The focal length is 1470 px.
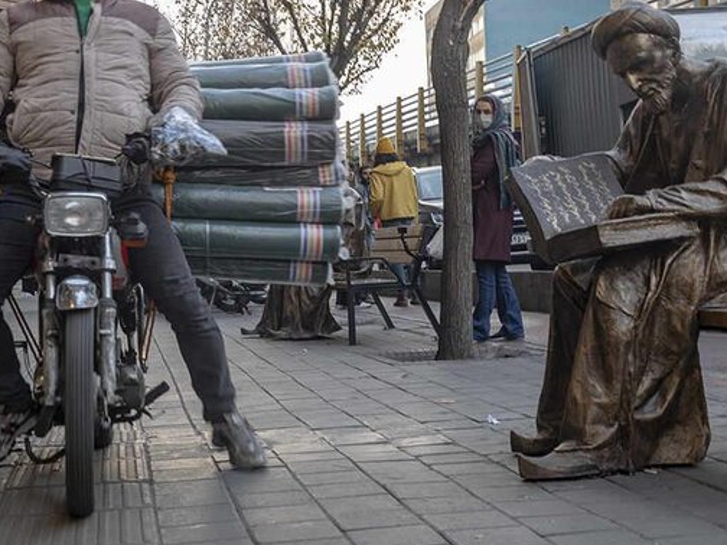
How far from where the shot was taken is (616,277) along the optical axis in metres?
5.10

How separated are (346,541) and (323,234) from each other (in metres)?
1.99

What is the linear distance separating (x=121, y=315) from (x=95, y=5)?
1.16 meters

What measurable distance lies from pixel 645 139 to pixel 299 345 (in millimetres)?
7593

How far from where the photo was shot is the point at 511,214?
41.3 ft

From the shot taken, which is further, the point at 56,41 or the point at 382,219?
the point at 382,219

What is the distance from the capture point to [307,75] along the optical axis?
6104 millimetres

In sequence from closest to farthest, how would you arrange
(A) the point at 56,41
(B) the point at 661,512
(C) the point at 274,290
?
(B) the point at 661,512, (A) the point at 56,41, (C) the point at 274,290

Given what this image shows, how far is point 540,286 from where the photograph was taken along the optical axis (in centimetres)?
1676

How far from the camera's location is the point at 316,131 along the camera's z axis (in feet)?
19.7

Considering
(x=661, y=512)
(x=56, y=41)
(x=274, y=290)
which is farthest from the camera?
(x=274, y=290)

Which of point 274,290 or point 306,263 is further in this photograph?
point 274,290

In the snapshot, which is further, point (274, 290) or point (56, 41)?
point (274, 290)

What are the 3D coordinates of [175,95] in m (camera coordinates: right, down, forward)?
(-0.69, -0.65, 5.42)

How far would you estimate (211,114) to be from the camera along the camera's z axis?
5.96 m

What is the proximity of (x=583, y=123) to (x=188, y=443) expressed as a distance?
13.0 metres

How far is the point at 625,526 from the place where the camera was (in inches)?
172

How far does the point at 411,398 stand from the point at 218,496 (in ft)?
9.83

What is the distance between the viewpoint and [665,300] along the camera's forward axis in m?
5.07

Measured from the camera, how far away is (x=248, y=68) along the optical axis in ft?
20.2

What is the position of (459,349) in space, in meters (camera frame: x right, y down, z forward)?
(0.69, 0.56, 10.61)

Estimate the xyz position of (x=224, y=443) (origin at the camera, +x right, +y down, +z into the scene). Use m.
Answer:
(-0.53, 0.65, 5.70)

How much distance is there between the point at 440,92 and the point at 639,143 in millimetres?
5410
